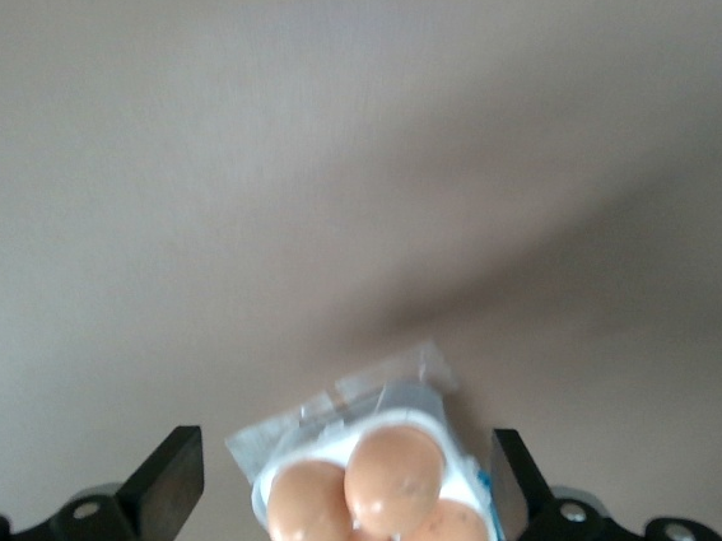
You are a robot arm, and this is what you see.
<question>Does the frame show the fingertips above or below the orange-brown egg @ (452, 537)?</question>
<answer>Above</answer>
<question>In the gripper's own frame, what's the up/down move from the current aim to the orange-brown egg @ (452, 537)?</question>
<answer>Down 64 mm</answer>
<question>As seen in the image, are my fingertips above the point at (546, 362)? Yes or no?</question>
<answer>No</answer>
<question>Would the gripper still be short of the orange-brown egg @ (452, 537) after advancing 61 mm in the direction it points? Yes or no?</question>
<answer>No</answer>
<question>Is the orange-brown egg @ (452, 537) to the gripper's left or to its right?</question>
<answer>Right</answer>
